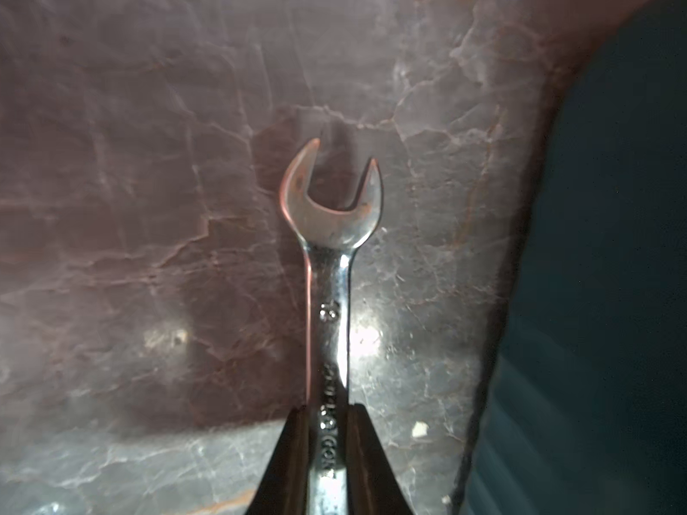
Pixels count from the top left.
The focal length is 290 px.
the point at [338, 65] camera depth - 7.5 cm
viewer distance to the point at [308, 197] - 7.7 cm
the point at [527, 198] camera depth - 10.0 cm
distance between the point at [238, 348] and the point at [376, 157] - 6.8 cm
the point at [110, 81] range from camera - 6.3 cm
the point at [376, 157] depth from viewpoint - 8.4 cm
sensor-to-point at [238, 348] distance - 8.9 cm
